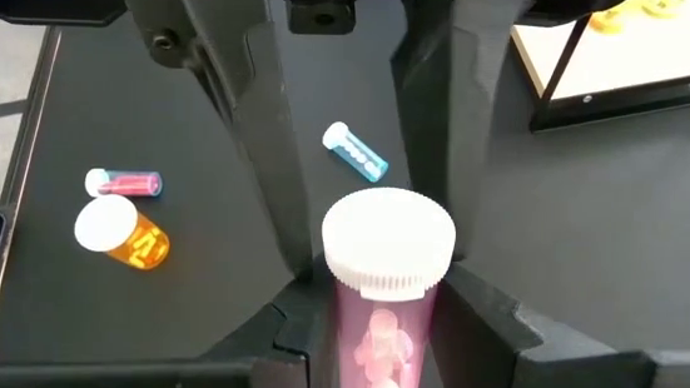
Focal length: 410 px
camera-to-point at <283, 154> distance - 0.087 m
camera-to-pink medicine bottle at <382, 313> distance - 0.081 m
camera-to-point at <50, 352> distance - 0.342 m
